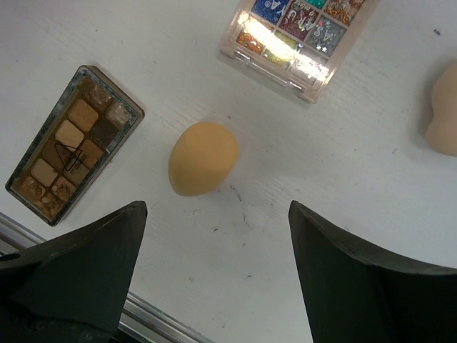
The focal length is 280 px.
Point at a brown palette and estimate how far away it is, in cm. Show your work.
Pixel: (94, 117)
Edges: (44, 123), (101, 169)
Size in the image = √((101 - 44)² + (169 - 123)²) = 73 px
Actual size ≈ 5.6 cm
Depth = focal length × actual size / size in the image = 280 × 5.6 / 73 = 21.5 cm
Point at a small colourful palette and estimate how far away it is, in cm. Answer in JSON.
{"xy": [295, 41], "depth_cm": 17.1}
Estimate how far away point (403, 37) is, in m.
0.166
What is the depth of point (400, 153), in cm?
18.9
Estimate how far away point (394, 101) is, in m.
0.179
